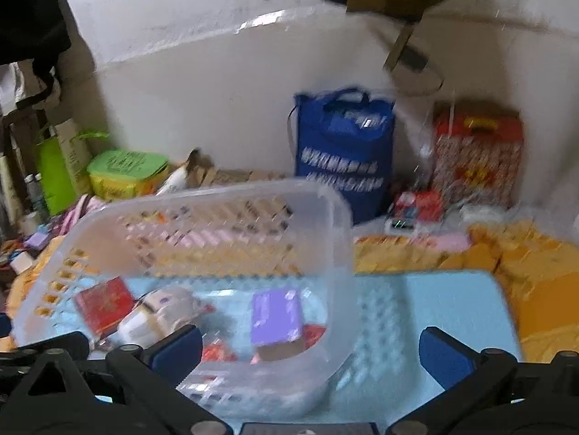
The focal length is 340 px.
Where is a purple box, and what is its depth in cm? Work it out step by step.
Location: (275, 308)
Edges: (252, 320), (302, 313)
Size in the image = sqrt((302 - 252)^2 + (320 - 313)^2) = 50 px
Actual size ≈ 3.9 cm
Distance from the camera = focal length * actual size / size in the image = 340 * 3.9 / 50 = 26.5 cm
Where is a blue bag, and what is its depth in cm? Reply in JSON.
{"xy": [344, 138], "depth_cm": 78.2}
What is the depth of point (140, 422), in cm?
5.3
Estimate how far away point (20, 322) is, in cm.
21.0
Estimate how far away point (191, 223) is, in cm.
33.3
